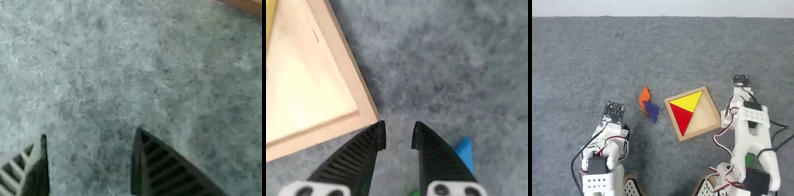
How much distance separates the camera from the point at (135, 109)?
1. 27.2 inches
2. 9.9 inches
3. 6.0 inches
4. 16.4 inches
3. 6.0 inches
How much distance separates the camera from the point at (41, 8)?
1. 3.0 inches
2. 6.0 inches
2. 6.0 inches
How much distance separates the camera from the point at (124, 59)?
1. 6.0 inches
2. 3.0 inches
3. 0.8 inches
4. 1.5 inches
1. 6.0 inches
How much distance separates the camera from the point at (119, 179)?
1. 12.2 inches
2. 8.4 inches
3. 5.8 inches
3. 5.8 inches
How much distance separates the camera from the point at (80, 149)?
1. 5.9 inches
2. 11.7 inches
1. 5.9 inches
How much distance separates the camera from the point at (139, 81)?
1. 6.0 inches
2. 3.4 inches
1. 6.0 inches
